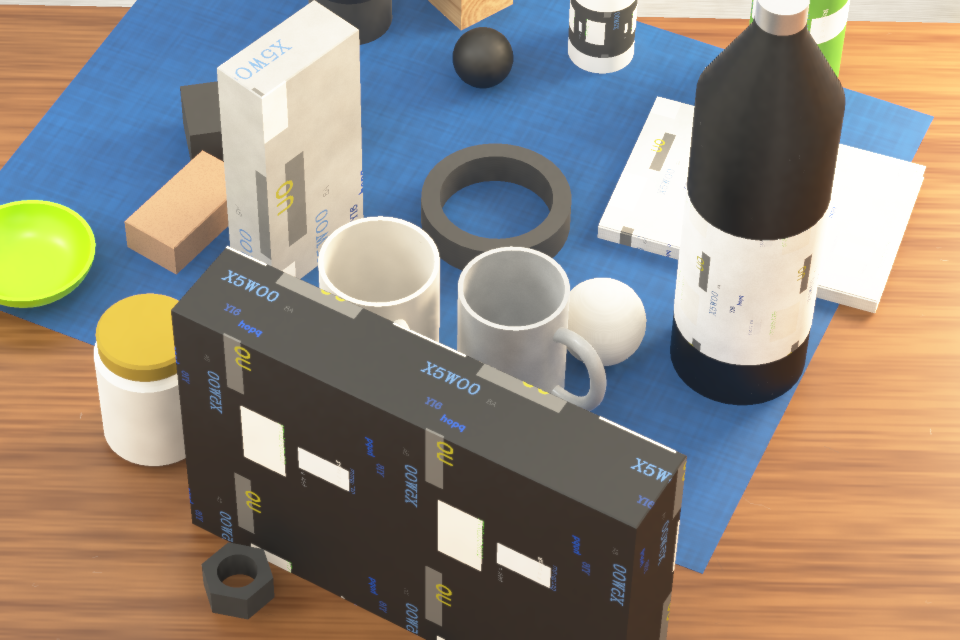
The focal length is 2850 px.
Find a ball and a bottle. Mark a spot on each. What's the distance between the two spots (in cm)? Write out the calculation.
Ball: pixel (607, 318), depth: about 179.8 cm
Bottle: pixel (756, 209), depth: about 168.3 cm
Gap across the image: about 10.5 cm
Depth gap = 179.8 - 168.3 = 11.5 cm
Total distance = sqrt(gap across the image^2 + depth gap^2) = sqrt(10.5^2 + 11.5^2) = 15.6 cm
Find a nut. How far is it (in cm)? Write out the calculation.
Location: (238, 565)
Opposite edges: (226, 544), (249, 617)
Size in pixels = sqrt((249 - 226)^2 + (617 - 544)^2) = 77 px
True size: about 4.8 cm
Distance = focal length * true size / size in pixels = 2850 * 4.8 / 77 = 177.7 cm
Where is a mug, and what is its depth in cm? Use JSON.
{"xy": [523, 301], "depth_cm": 180.5}
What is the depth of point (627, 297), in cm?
180.8
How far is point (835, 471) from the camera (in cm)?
178.6
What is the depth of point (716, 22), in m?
2.055
